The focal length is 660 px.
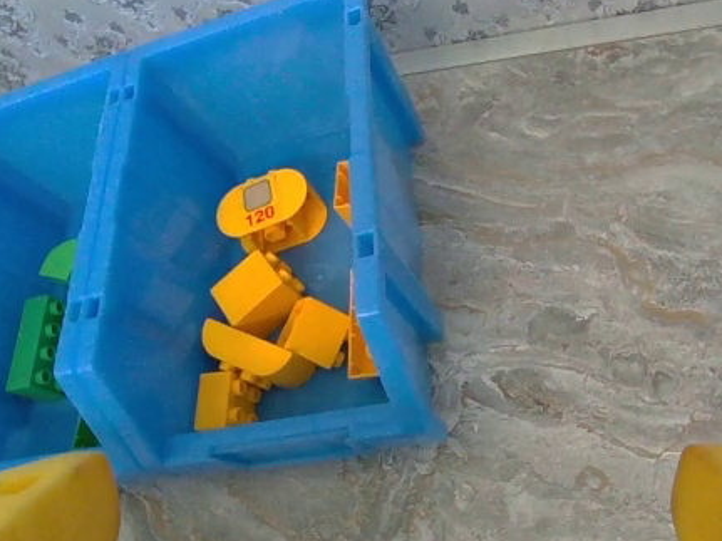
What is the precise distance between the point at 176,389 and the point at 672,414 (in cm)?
25.4

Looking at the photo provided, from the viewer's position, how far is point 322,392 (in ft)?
1.239

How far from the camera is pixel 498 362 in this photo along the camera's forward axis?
349 mm

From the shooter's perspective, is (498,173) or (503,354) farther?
(498,173)

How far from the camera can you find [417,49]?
1.572ft

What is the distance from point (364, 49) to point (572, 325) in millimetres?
179

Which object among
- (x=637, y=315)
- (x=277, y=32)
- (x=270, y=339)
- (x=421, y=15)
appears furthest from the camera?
(x=421, y=15)

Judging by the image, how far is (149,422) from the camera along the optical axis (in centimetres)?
33.8

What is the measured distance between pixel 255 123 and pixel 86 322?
0.600 feet

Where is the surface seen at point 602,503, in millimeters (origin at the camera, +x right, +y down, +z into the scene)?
(112, 108, 304)

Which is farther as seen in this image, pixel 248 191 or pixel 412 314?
pixel 248 191

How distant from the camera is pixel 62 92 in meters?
0.412

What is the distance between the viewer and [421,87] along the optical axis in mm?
446

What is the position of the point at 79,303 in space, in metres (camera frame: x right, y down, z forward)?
(-0.137, 0.016, 0.327)

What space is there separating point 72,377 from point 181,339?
7.4 cm

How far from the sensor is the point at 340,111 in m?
0.424

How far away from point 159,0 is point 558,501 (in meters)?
0.422

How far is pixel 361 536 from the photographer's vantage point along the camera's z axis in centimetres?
34.1

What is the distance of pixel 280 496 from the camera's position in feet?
1.202

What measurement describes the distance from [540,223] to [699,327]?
0.101 m

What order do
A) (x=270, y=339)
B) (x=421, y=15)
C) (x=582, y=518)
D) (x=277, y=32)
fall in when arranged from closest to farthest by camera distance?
(x=582, y=518) < (x=277, y=32) < (x=270, y=339) < (x=421, y=15)

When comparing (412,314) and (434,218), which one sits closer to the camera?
(412,314)

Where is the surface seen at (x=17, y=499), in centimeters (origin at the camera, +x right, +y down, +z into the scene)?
(-4.0, 2.6, 7.8)
